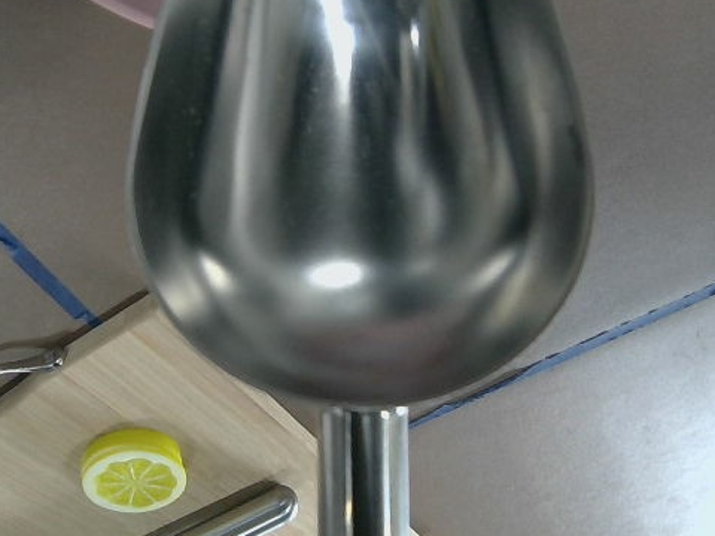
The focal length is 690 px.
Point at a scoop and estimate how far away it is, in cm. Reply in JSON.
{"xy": [362, 191], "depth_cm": 9.6}
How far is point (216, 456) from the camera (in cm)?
42.7
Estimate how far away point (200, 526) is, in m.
0.450
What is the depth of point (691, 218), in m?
0.391
